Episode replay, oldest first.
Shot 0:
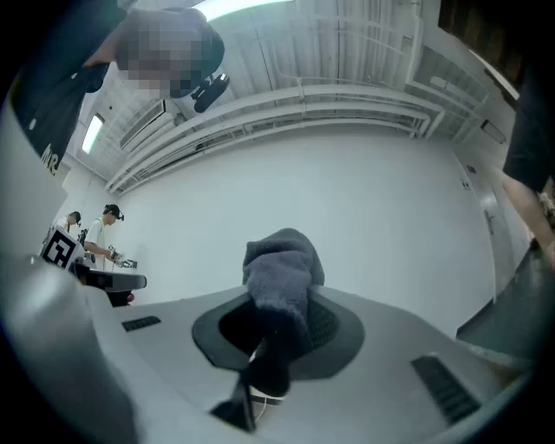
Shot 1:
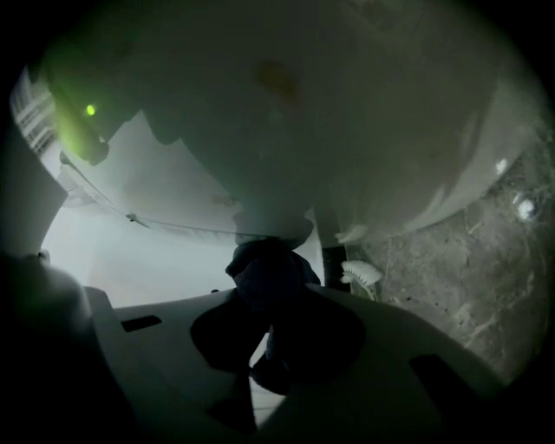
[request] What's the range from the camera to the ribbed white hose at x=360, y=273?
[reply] 0.278 meters from the camera.
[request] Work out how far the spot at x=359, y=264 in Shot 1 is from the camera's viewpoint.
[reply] It's about 0.301 meters away.
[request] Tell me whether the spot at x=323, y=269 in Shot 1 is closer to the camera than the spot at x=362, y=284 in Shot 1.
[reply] no
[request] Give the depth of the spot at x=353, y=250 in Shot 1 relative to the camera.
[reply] Depth: 0.360 meters.
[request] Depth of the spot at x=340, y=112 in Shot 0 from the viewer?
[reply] I'd say 1.088 meters.
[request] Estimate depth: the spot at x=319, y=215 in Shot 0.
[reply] Estimated at 0.921 meters.
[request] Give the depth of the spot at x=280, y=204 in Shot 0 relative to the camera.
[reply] Roughly 1.013 meters from the viewpoint.
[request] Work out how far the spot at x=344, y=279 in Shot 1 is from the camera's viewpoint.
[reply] Somewhere near 0.329 meters.
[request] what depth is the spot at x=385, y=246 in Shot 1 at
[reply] 0.259 meters.
